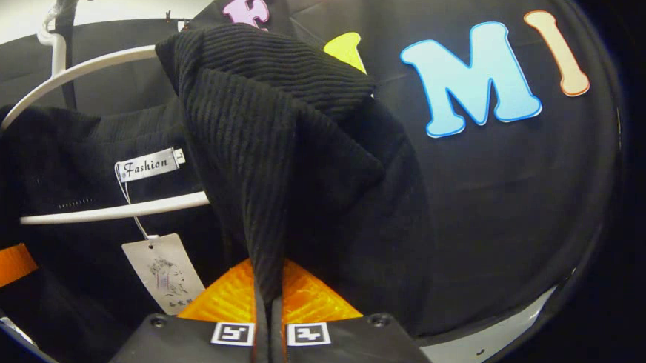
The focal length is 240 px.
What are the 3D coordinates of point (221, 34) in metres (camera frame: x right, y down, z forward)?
(-0.043, -0.075, 0.080)

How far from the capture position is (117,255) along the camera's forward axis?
0.121m

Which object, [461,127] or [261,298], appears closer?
[261,298]

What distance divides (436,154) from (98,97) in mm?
1533

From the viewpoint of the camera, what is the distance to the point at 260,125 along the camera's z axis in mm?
84

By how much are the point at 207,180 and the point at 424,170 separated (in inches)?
22.98

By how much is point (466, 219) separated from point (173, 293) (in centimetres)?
66.2

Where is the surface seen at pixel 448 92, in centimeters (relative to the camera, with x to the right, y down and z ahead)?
(33.7, -23.6, 50.4)

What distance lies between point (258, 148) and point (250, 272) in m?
0.072

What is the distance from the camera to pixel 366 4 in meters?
0.521

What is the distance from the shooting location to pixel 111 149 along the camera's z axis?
114mm

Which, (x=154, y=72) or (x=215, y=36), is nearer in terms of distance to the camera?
(x=215, y=36)

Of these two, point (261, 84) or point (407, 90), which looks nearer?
point (261, 84)

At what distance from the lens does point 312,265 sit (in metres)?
0.134

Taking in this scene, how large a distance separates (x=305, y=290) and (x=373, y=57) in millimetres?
668

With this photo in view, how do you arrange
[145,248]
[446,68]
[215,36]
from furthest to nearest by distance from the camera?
[446,68] → [145,248] → [215,36]

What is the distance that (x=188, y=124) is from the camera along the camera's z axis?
3.35 inches

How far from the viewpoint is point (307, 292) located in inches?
3.89

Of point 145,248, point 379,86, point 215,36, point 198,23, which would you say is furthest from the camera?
point 198,23

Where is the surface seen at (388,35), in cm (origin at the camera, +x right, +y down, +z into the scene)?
(21.4, -44.7, 53.1)

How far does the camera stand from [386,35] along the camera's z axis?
1.749ft

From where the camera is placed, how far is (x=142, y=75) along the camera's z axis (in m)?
0.839

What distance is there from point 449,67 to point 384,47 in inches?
7.70
